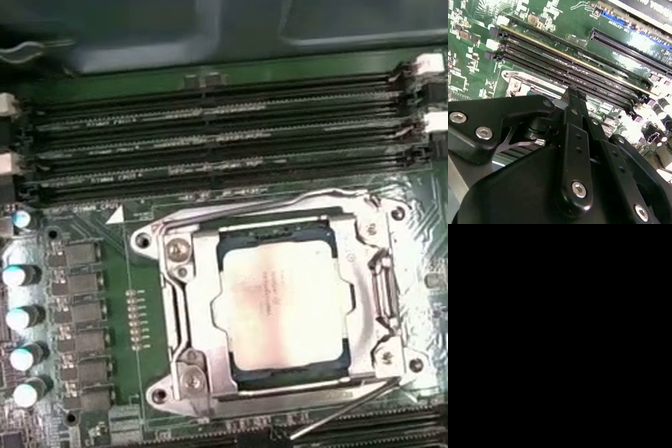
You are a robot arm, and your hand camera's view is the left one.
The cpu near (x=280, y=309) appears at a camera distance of 18.4 centimetres.
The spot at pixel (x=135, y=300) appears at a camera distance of 19.0 centimetres.
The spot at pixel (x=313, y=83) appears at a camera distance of 19.6 centimetres.
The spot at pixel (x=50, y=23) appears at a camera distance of 16.6 centimetres.
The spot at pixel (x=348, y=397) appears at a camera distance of 18.8 centimetres.
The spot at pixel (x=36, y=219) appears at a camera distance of 19.1 centimetres.
